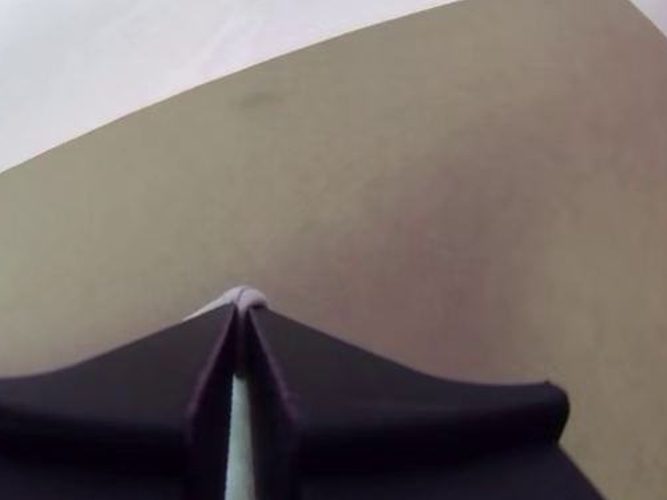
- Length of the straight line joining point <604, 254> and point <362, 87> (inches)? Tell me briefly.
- The distance from point <604, 254> to point <362, 87> is 7.0 inches.
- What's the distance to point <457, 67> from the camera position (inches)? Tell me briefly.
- Point <457, 67> lies at roughly 10.8 inches from the camera.
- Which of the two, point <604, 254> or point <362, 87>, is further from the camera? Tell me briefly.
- Of the pair point <604, 254> and point <362, 87>, the one farther out is point <362, 87>.
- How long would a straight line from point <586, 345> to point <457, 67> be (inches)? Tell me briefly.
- Measured in 3D, the distance from point <586, 345> to point <457, 67> is 7.3 inches.
